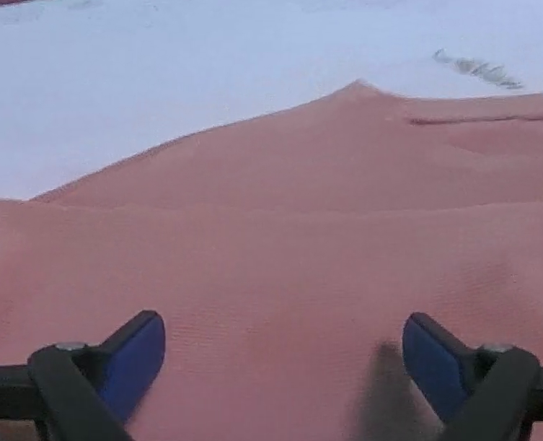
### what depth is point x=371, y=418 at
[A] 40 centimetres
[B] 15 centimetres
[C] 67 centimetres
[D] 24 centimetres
[B] 15 centimetres

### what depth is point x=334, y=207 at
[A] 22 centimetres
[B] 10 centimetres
[A] 22 centimetres

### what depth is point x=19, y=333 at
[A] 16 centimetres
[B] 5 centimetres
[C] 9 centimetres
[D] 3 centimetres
[A] 16 centimetres

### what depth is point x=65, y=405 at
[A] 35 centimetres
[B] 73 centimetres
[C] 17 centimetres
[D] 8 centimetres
[D] 8 centimetres

